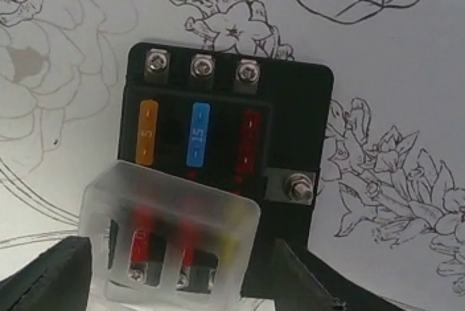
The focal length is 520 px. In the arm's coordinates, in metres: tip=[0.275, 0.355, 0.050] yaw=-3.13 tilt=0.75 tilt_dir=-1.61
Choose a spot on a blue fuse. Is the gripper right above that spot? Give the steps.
Blue fuse: pixel (198, 138)
Going straight down, the gripper lands at: (169, 244)
Gap right in the picture ~ 0.009 m
Gap up in the picture ~ 0.032 m
Picture right, in the arm's axes = (cos(yaw), sin(yaw)) = (cos(-3.13), sin(-3.13)) = (-1.000, -0.012)
Picture up, in the arm's axes = (-sin(yaw), cos(yaw)) = (0.012, -1.000)
Move = gap right * picture right + gap up * picture up = 0.009 * (-1.000, -0.012) + 0.032 * (0.012, -1.000) = (-0.009, -0.032) m
New position = tip + move = (0.275, 0.355) + (-0.009, -0.032) = (0.266, 0.323) m
Length of the move = sqrt((-0.009)**2 + (-0.032)**2) = 0.033 m
Lined up (within 0.02 m)? 0.033 >= 0.02, so no
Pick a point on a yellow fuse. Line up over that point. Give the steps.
Yellow fuse: pixel (145, 148)
Going straight down, the gripper lands at: (169, 244)
Gap right in the picture ~ -0.008 m
Gap up in the picture ~ 0.028 m
Picture right, in the arm's axes = (cos(yaw), sin(yaw)) = (cos(-3.13), sin(-3.13)) = (-1.000, -0.012)
Picture up, in the arm's axes = (-sin(yaw), cos(yaw)) = (0.012, -1.000)
Move = gap right * picture right + gap up * picture up = -0.008 * (-1.000, -0.012) + 0.028 * (0.012, -1.000) = (0.008, -0.028) m
New position = tip + move = (0.275, 0.355) + (0.008, -0.028) = (0.283, 0.327) m
Length of the move = sqrt(0.008**2 + (-0.028)**2) = 0.029 m
Lined up already (within 0.02 m)? 0.029 >= 0.02, so no
